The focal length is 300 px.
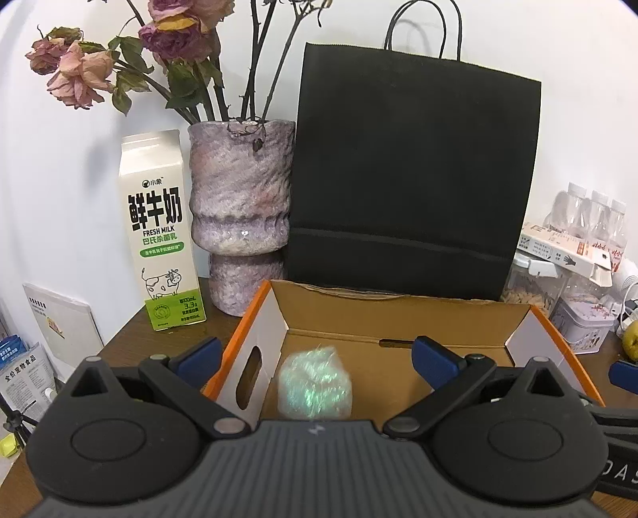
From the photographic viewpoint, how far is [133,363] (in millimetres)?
277

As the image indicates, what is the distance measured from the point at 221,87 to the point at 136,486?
1.005 feet

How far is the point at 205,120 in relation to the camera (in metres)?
0.29

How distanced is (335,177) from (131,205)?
0.21 metres

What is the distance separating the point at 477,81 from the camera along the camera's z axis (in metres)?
0.22

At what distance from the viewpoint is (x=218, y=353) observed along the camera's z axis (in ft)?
0.42

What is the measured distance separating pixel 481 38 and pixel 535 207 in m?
0.27

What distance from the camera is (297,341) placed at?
336 mm

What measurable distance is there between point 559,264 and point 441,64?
0.26 m

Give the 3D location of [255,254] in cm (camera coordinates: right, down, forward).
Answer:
(-6.9, -1.2, 32.2)

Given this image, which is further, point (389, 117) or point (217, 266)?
point (217, 266)

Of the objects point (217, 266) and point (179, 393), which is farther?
point (217, 266)

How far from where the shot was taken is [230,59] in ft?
1.10

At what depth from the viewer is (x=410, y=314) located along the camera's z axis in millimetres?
318

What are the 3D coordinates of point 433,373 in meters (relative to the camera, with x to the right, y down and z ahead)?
(0.049, 0.045, 0.113)

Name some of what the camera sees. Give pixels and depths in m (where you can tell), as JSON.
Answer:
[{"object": "shimmery pale-green puff", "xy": [314, 389]}, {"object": "open cardboard box", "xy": [398, 314], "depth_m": 0.319}, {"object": "milk carton", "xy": [159, 235], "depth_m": 0.289}, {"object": "black paper bag", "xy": [410, 179], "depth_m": 0.277}]

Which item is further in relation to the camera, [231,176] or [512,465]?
[231,176]

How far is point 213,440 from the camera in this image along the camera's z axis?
0.06 meters
